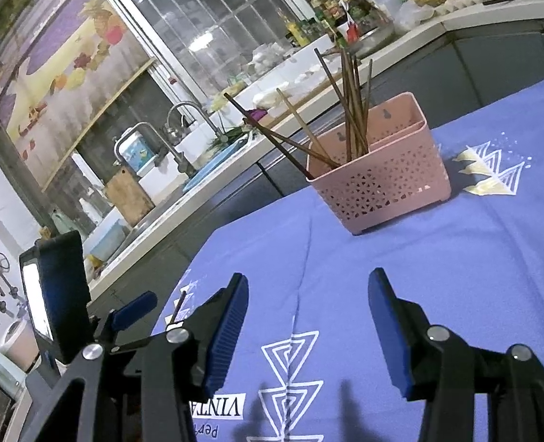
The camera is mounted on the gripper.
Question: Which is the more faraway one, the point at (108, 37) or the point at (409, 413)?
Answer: point at (108, 37)

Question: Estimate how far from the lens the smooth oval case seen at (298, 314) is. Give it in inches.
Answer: can't see any smooth oval case

